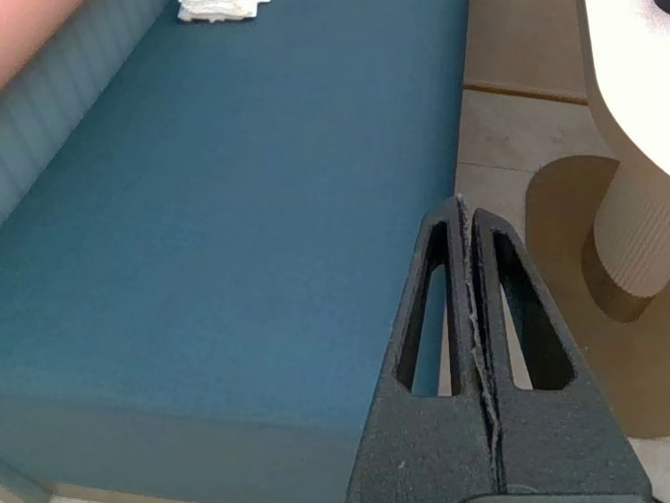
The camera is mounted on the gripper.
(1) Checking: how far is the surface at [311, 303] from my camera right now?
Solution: 64.6 cm
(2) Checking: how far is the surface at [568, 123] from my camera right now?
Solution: 156.3 cm
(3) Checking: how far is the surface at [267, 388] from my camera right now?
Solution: 59.1 cm
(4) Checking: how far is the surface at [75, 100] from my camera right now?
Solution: 85.1 cm
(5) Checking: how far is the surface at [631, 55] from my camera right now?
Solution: 42.3 cm
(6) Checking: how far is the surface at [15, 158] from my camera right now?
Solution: 75.5 cm
